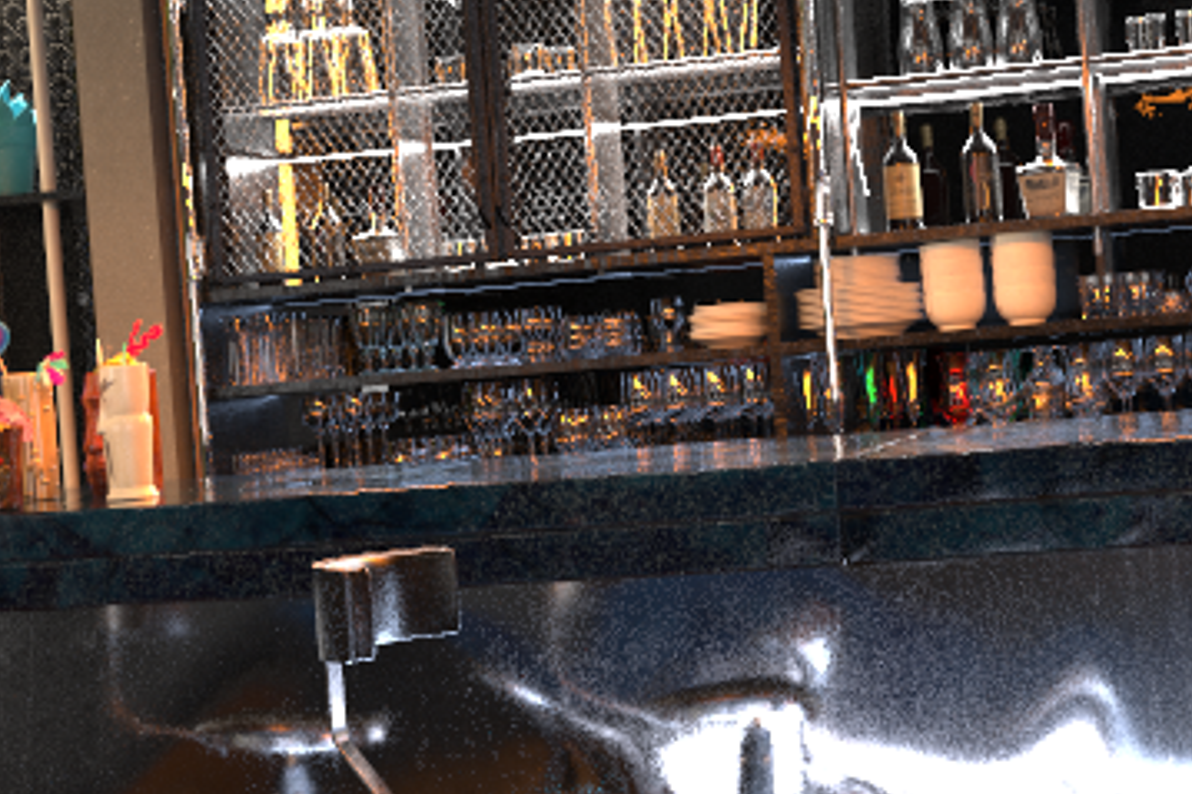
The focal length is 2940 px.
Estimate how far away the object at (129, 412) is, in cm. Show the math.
Edge pixels: (135, 320), (132, 505)
Real span: about 28.2 cm
Apparent span = sqrt((135 - 132)^2 + (505 - 320)^2) = 185 px
Distance = focal length * real span / apparent span = 2940 * 28.2 / 185 = 448.2 cm
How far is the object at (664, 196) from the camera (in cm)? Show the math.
Edge pixels: (660, 150), (660, 242)
Real span: about 22.9 cm
Apparent span = 242 - 150 = 92 px
Distance = focal length * real span / apparent span = 2940 * 22.9 / 92 = 731.8 cm
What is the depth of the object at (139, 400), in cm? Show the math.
Edge pixels: (137, 318), (136, 501)
Real span: about 28.7 cm
Apparent span = sqrt((137 - 136)^2 + (501 - 318)^2) = 183 px
Distance = focal length * real span / apparent span = 2940 * 28.7 / 183 = 461.1 cm
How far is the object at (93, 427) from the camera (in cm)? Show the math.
Edge pixels: (90, 373), (101, 502)
Real span: about 20.9 cm
Apparent span = sqrt((101 - 90)^2 + (502 - 373)^2) = 129 px
Distance = focal length * real span / apparent span = 2940 * 20.9 / 129 = 476.3 cm
